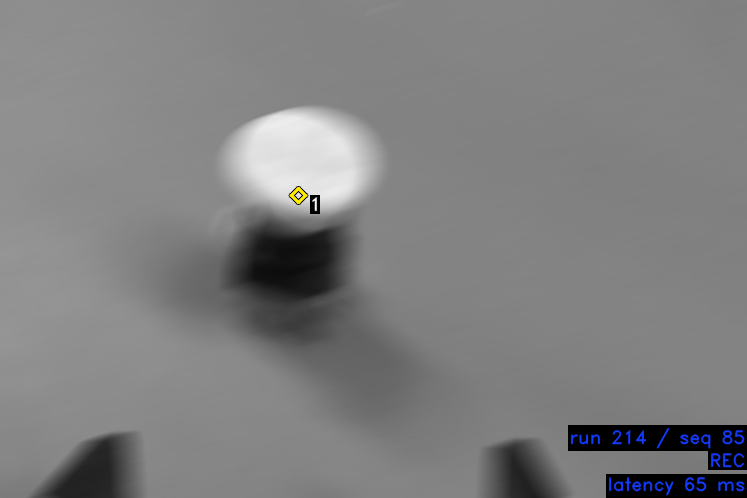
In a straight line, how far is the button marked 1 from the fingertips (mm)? 75 mm.
